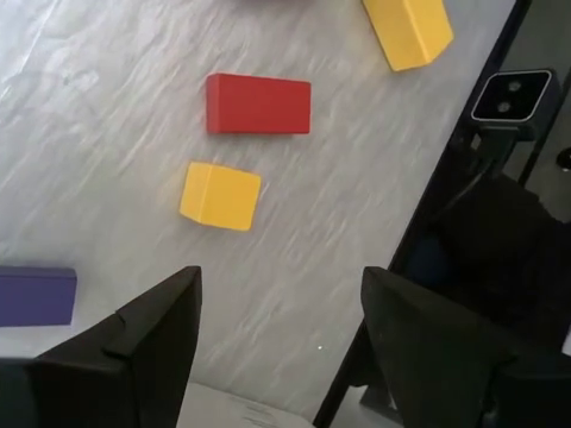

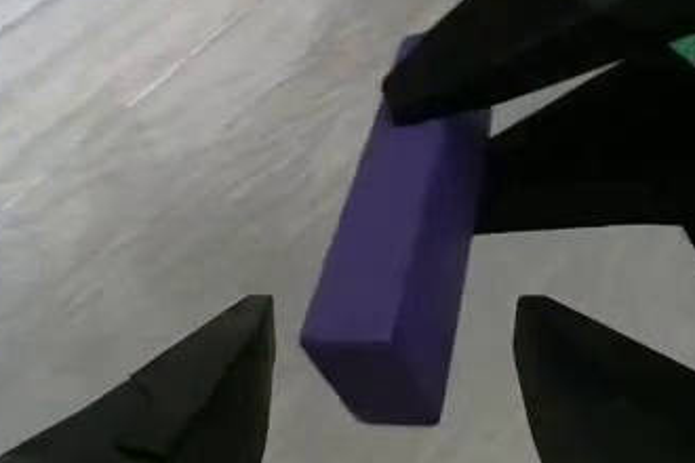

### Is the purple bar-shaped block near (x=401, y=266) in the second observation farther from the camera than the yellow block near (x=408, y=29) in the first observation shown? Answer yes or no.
No

